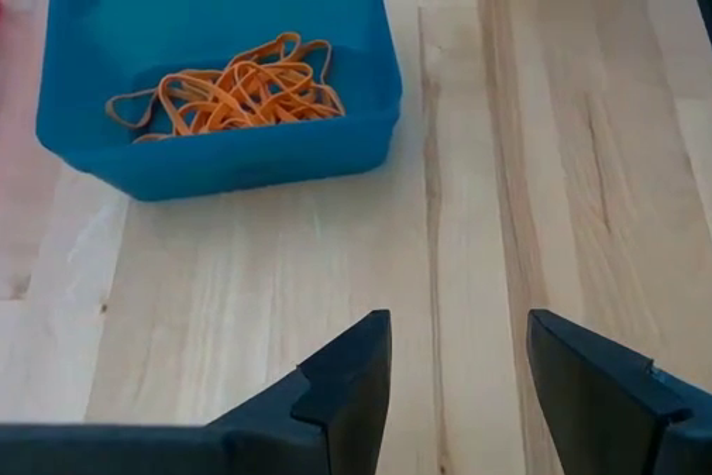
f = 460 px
The blue basket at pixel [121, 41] — how far ahead of the fingertips along the approach axis? Use a full sentence. -> The forward distance from the fingertips along the gripper's pointing direction to the blue basket is 8.9 inches.
Could you work out how far sideways the hand has to go to line up with the blue basket? Use a full sentence. -> To line the gripper up with the blue basket, it needs to move 8.0 inches to the left.
